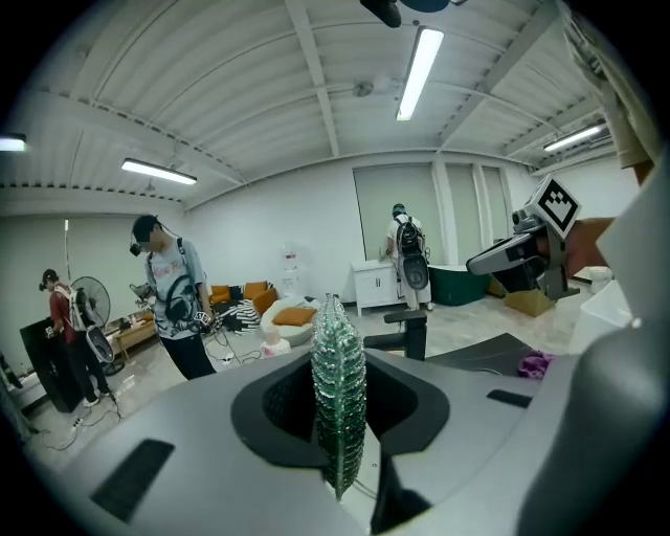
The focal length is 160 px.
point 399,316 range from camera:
0.36 m
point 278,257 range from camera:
2.91 m
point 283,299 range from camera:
2.47 m
